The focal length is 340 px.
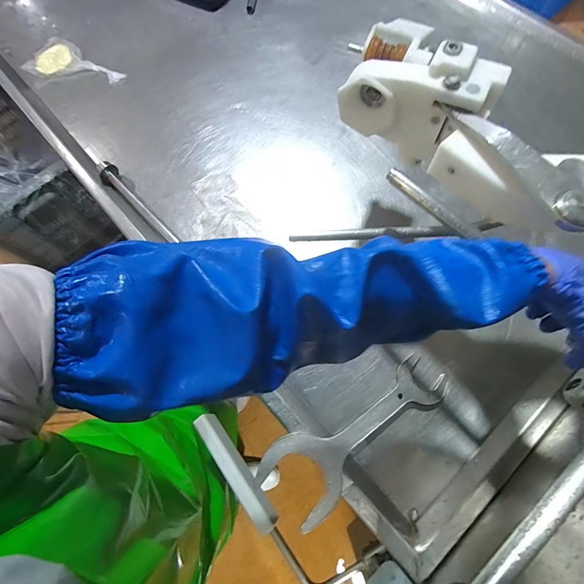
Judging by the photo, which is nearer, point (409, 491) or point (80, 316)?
point (80, 316)

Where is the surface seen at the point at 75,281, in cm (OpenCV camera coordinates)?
(-12.8, -0.6, 19.8)

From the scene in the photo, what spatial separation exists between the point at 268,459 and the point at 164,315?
0.401 meters

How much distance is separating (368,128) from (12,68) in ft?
3.472

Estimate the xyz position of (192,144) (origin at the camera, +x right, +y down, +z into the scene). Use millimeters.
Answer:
(-233, -344, 784)

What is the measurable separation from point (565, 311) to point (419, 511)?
39.6cm

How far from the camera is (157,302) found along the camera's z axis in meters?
0.207

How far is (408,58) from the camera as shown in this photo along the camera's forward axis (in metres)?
0.433

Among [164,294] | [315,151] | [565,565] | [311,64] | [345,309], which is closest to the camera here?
[164,294]

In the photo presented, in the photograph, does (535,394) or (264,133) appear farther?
(264,133)

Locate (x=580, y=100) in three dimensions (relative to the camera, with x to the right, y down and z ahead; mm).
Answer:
(676, -450, 787)

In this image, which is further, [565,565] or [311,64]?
[311,64]

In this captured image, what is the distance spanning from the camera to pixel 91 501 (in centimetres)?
22.8

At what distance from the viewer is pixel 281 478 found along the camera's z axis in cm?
131.3

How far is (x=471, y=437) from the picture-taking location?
0.561m

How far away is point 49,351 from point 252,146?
694 mm

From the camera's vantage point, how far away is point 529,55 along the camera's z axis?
83.5 cm

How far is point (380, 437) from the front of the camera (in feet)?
1.858

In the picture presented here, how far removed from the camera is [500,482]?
52.1 centimetres

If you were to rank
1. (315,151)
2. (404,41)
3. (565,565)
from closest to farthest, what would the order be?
(565,565), (404,41), (315,151)

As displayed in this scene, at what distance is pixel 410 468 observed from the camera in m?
0.564

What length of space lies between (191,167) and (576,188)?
0.692 meters

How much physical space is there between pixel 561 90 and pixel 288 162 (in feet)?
2.203
